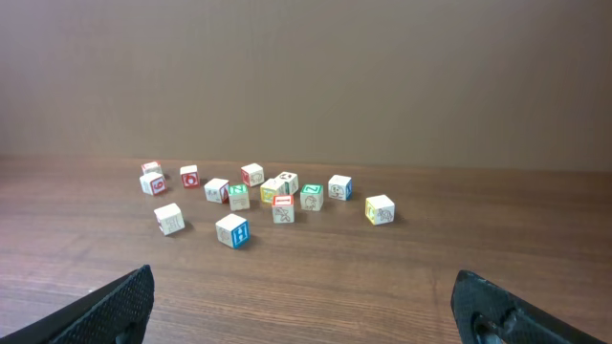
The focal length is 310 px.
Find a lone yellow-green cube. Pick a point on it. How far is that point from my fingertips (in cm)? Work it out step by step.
Where the fingertips would meet: pixel (302, 285), depth: about 9.5 cm
Lone yellow-green cube: pixel (380, 209), depth: about 43.2 cm
Forward = object depth - fingertip depth = 43.2 - 9.5 = 33.7 cm
Right of the fingertips: about 10.7 cm
Down from the fingertips: about 1.9 cm
Straight-line distance = sqrt(forward^2 + right^2 + down^2) = sqrt(33.7^2 + 10.7^2 + 1.9^2) = 35.4 cm
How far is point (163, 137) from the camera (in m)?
0.687
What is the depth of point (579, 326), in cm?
28.4
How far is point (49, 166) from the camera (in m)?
0.697
